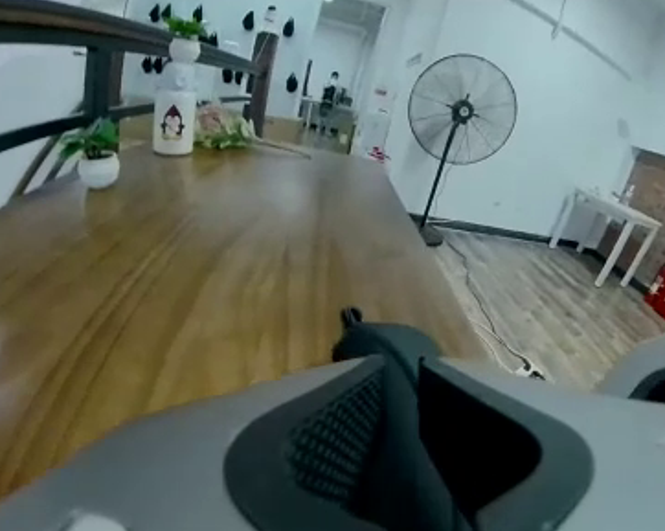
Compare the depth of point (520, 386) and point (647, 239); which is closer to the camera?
Point (520, 386) is the nearer one.
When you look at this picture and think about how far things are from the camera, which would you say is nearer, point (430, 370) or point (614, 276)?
Point (430, 370) sits closer.
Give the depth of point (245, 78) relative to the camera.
1.60 meters.
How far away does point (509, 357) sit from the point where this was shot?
It's 1.20 meters away.
